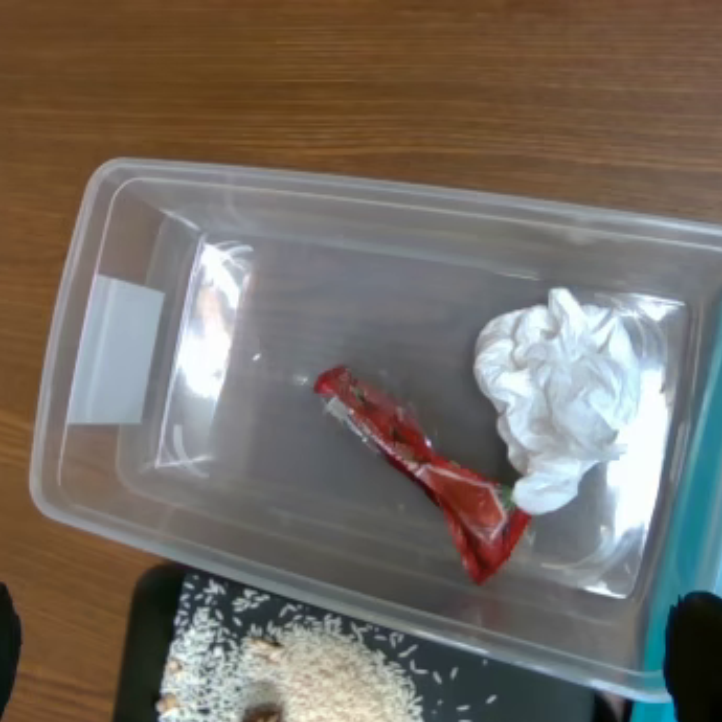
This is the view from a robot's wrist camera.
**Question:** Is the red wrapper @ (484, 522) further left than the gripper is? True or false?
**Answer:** False

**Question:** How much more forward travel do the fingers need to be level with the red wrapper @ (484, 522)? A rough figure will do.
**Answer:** Approx. 8 in

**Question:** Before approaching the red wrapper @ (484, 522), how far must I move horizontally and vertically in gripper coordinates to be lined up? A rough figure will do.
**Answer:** Right: 3 in; down: 6 in

